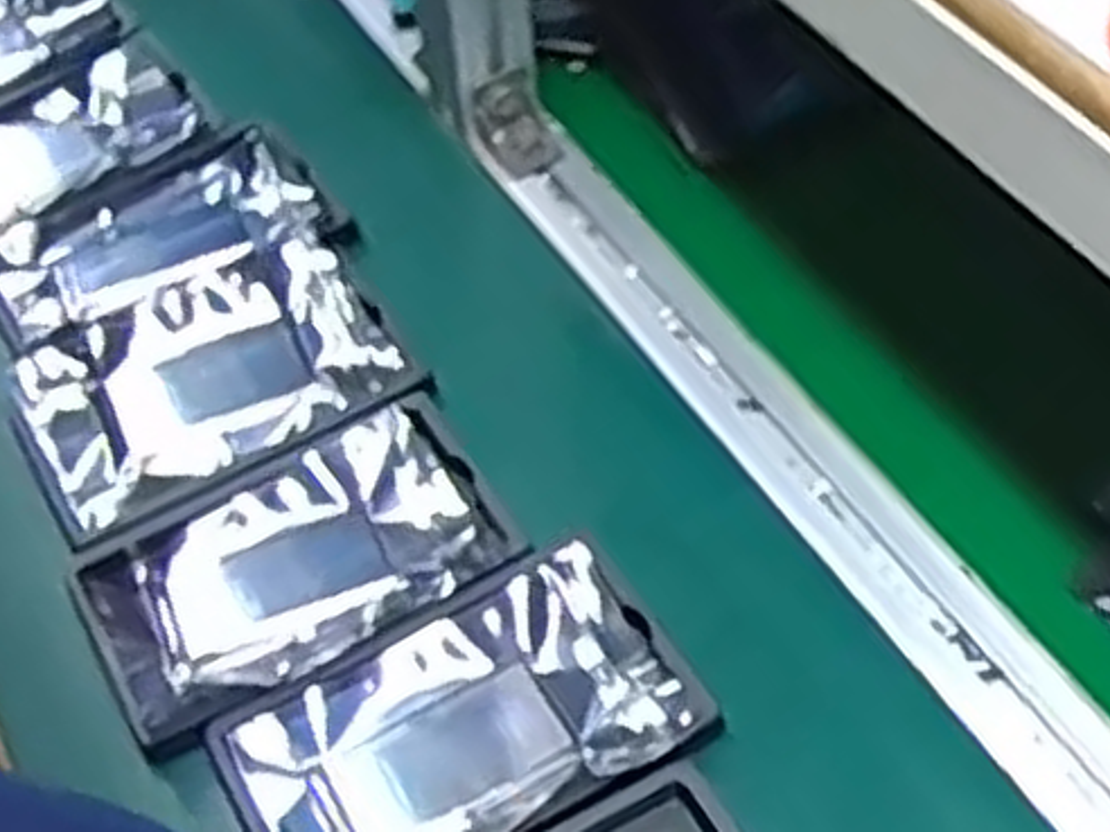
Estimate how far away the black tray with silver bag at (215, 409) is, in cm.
65.1
